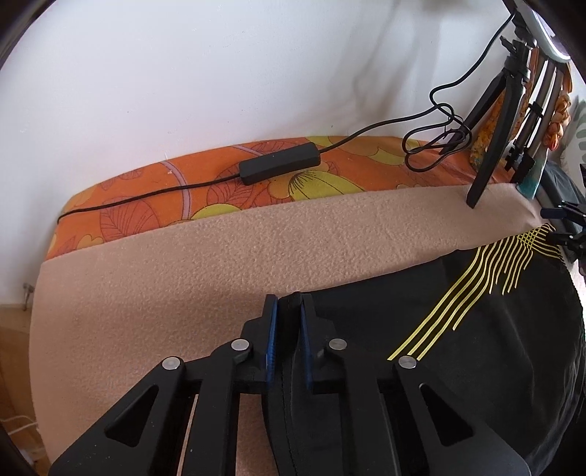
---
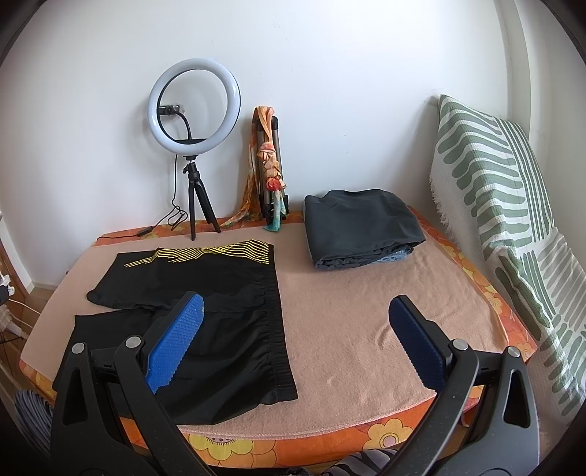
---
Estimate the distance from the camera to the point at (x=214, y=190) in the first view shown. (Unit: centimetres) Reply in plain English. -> The z-distance from the camera to the point at (x=214, y=190) in the first view shown is 18.1 centimetres.
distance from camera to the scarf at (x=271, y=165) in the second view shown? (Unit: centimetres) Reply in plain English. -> The scarf at (x=271, y=165) in the second view shown sits 53.0 centimetres from the camera.
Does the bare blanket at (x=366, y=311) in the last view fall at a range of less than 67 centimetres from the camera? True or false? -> True.
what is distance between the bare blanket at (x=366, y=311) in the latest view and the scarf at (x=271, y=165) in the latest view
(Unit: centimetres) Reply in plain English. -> Between the bare blanket at (x=366, y=311) in the latest view and the scarf at (x=271, y=165) in the latest view, the distance is 38.7 centimetres.
